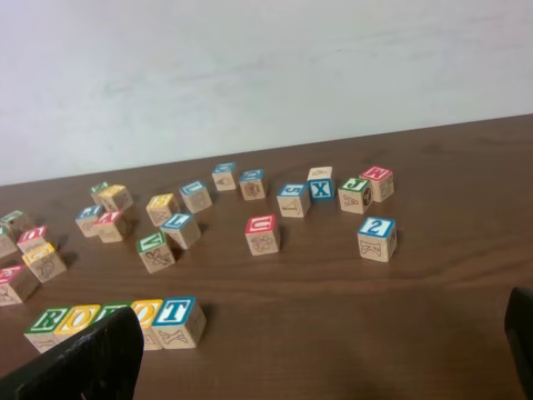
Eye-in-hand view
What's the forward offset of the red-edged block seen at (10, 287) from the fingertips along the tool axis?
Answer:
9.2 in
Is it a move to the right to line the TCP up with the wooden block seen at (378, 229)?
Answer:
yes
is the gripper right of the red-edged block seen at (10, 287)
Answer:
yes
Sideways adjustment for the cube seen at (262, 228)?
Answer:
left 2.1 in
How much further along its pointing direction must the tool tip go to reach the level of the cube seen at (262, 228)?
Answer:
10.3 in
Teleop check — nudging the hand 5 in forward, would it still be short of the wooden block seen at (378, 229)?
Answer:
yes
